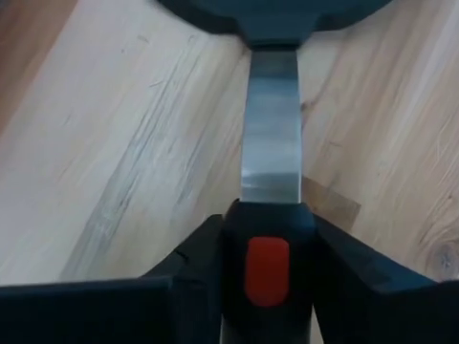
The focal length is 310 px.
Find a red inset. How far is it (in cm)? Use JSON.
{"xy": [266, 272], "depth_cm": 8.1}
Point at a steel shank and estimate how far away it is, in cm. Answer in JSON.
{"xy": [271, 135], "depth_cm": 9.4}
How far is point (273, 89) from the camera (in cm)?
10.0
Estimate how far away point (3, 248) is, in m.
0.106
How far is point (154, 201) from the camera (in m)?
0.109
